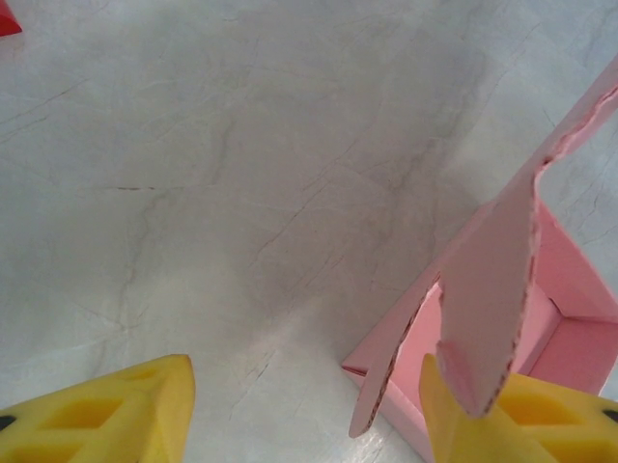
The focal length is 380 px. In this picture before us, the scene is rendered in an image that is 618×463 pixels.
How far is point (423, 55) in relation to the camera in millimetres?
276

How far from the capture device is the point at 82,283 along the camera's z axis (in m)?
0.18

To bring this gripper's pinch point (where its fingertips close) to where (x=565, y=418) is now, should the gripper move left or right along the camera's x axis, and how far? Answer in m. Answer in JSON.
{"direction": "right", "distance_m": 0.044}

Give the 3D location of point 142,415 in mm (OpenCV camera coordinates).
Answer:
(-28, 32, 66)

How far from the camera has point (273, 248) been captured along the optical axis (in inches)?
8.26

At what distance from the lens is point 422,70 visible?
273 mm

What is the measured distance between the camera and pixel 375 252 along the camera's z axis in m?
0.23

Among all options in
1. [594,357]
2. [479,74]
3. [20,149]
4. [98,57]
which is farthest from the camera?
[479,74]

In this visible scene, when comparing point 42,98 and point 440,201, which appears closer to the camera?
point 42,98

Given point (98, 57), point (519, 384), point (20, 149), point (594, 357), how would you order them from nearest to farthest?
point (519, 384), point (20, 149), point (98, 57), point (594, 357)

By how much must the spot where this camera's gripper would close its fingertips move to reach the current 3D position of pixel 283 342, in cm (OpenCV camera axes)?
(-1.1, 2.3, 10.8)

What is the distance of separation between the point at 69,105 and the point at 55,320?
0.11 m

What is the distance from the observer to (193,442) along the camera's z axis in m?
0.18

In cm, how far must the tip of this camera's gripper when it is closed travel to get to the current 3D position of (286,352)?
11.2

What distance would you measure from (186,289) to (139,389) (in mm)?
121

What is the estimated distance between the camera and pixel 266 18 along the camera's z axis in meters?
0.24

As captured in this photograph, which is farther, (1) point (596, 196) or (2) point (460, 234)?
(1) point (596, 196)

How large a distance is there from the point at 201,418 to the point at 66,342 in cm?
7.1

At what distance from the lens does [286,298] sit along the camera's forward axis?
0.21 metres

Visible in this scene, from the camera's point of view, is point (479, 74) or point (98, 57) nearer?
point (98, 57)

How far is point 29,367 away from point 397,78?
0.27 metres

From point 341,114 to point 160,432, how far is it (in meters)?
0.21

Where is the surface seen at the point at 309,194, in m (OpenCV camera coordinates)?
(0.004, -0.023, 0.223)

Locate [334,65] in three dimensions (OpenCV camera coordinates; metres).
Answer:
(0.020, -0.110, 0.248)

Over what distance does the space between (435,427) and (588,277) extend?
212 millimetres

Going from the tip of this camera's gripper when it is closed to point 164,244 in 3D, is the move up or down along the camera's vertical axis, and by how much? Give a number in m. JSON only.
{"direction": "up", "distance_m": 0.029}

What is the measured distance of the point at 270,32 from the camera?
0.24 m
